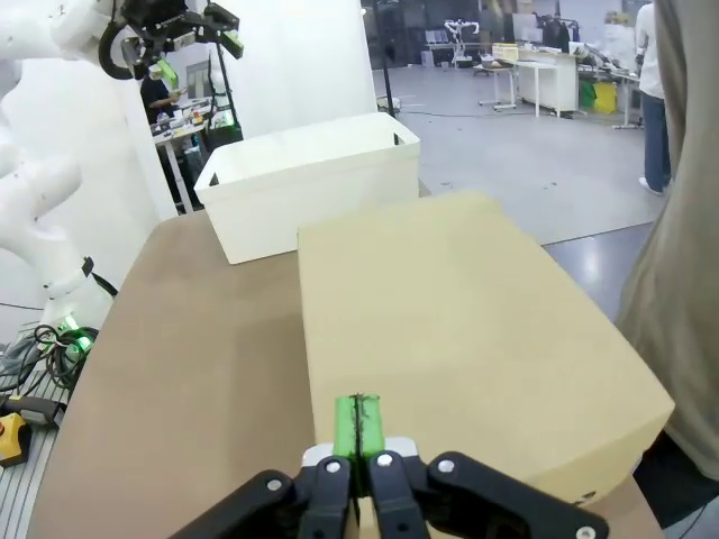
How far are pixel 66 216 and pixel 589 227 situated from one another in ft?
9.488

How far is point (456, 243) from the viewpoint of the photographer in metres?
0.378

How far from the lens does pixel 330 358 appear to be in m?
0.280

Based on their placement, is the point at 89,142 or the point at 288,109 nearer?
the point at 89,142

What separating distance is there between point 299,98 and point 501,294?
2.572 metres

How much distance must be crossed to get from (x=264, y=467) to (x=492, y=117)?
512.4cm

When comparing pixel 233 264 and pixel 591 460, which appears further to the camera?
pixel 233 264

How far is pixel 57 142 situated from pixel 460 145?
346.5 cm

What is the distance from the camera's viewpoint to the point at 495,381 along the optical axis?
0.797 ft

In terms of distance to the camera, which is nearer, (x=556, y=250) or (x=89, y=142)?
(x=89, y=142)

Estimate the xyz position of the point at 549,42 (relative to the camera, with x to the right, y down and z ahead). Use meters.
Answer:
(2.703, -3.405, 4.631)

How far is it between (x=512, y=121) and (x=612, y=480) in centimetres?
493.0

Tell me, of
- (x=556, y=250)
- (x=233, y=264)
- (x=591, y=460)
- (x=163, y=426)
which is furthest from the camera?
(x=556, y=250)

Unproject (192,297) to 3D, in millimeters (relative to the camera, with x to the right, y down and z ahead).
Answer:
(-254, 22, 592)

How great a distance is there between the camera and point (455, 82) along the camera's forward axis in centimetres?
552.8

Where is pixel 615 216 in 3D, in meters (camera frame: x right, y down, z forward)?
(1.760, -0.458, 2.403)

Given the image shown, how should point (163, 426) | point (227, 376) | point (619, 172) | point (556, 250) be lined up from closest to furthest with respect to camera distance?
1. point (163, 426)
2. point (227, 376)
3. point (556, 250)
4. point (619, 172)

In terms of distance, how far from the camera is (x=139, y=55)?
1.260ft

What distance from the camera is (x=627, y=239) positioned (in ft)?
7.165

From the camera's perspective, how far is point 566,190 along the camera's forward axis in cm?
278.9

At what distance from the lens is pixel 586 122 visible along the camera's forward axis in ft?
13.959

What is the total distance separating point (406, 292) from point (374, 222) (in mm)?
125

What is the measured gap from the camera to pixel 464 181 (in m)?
3.086
